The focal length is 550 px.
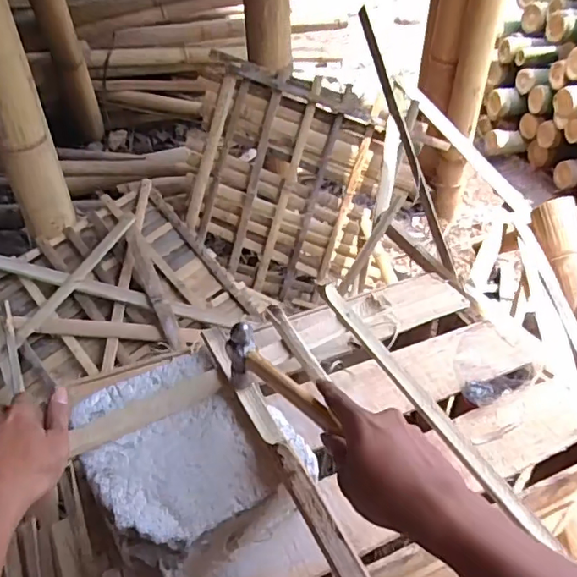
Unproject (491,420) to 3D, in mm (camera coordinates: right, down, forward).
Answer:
(251, 163, 686)

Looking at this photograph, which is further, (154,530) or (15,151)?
(15,151)

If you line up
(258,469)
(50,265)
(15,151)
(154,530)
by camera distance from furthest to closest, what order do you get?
(50,265)
(15,151)
(258,469)
(154,530)

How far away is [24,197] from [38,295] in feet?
0.648

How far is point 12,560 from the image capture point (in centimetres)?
77.6

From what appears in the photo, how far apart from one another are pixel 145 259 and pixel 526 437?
2.517 ft

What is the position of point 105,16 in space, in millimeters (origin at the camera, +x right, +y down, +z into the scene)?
(-531, -788, 1603)

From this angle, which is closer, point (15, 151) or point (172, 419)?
point (172, 419)

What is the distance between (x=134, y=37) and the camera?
1.684 meters

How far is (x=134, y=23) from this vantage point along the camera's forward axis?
65.08 inches

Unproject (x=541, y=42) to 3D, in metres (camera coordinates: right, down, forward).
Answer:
(0.817, -0.793, 1.785)

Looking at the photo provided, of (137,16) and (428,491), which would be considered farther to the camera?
(137,16)

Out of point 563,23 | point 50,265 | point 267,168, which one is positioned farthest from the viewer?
point 563,23

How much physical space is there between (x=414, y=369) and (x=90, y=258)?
70.7 cm

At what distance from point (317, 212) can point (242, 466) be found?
828 mm

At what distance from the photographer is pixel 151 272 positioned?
1.108 metres

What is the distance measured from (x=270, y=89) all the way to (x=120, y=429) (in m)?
0.900

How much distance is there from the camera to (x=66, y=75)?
1534mm

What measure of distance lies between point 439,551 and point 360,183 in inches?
38.42

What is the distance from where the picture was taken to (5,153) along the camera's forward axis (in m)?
1.041

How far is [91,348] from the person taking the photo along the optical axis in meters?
1.068

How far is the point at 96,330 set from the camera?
1068 millimetres

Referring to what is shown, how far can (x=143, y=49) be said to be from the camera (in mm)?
1724
